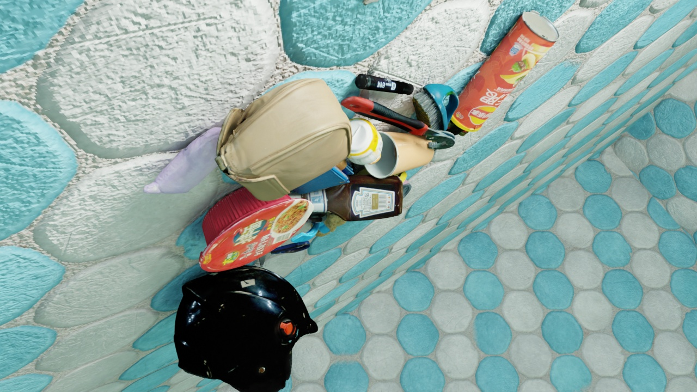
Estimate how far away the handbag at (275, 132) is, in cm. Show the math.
Edges: (221, 170), (339, 102)
Actual size across the line of sight ≈ 15.9 cm
Apparent size = √((339 − 221)² + (170 − 102)²) = 136 px
Focal length ≈ 500 px
Distance from the camera = focal length × actual size / apparent size = 500 × 15.9 / 136 = 58.5 cm
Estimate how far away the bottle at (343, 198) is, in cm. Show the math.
Edges: (293, 196), (403, 196)
Actual size across the line of sight ≈ 19.0 cm
Apparent size = 403 − 293 = 110 px
Distance from the camera = focal length × actual size / apparent size = 500 × 19.0 / 110 = 86.4 cm
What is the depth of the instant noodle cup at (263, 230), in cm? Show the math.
Edges: (200, 266), (312, 202)
Actual size across the line of sight ≈ 20.0 cm
Apparent size = √((312 − 200)² + (266 − 202)²) = 129 px
Distance from the camera = focal length × actual size / apparent size = 500 × 20.0 / 129 = 77.5 cm
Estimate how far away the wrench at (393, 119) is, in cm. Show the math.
Edges: (342, 100), (453, 145)
Actual size across the line of sight ≈ 18.4 cm
Apparent size = √((453 − 342)² + (145 − 100)²) = 120 px
Distance from the camera = focal length × actual size / apparent size = 500 × 18.4 / 120 = 76.7 cm
